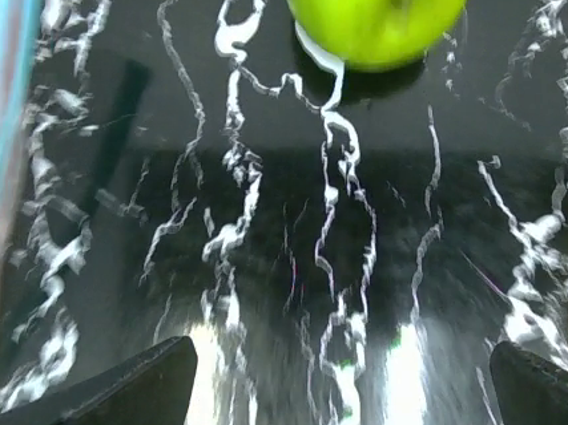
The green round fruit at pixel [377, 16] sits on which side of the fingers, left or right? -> Right
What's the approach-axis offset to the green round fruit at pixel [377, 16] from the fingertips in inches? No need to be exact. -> Approx. 5 inches
